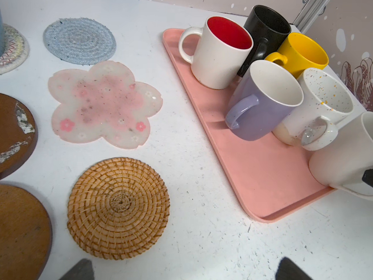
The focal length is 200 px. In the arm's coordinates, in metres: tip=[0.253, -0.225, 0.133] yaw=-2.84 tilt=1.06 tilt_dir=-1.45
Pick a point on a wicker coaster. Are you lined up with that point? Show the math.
Wicker coaster: at (118, 208)
Spot straight below the gripper: (144, 279)
Error right in the picture ≈ -0.034 m
Error up in the picture ≈ 0.063 m
Picture right, in the arm's axes = (cos(yaw), sin(yaw)) = (cos(-2.84), sin(-2.84)) = (-0.955, -0.297)
Picture up, in the arm's axes = (-sin(yaw), cos(yaw)) = (0.297, -0.955)
Move = error right × picture right + error up × picture up = -0.034 × (-0.955, -0.297) + 0.063 × (0.297, -0.955) = (0.051, -0.050) m
Goal = tip + move = (0.253, -0.225) + (0.051, -0.050) = (0.304, -0.275) m
Distance to move = √(0.051² + (-0.050)²) = 0.071 m
Lined up (within 0.02 m)? 0.071 ≥ 0.02, so no
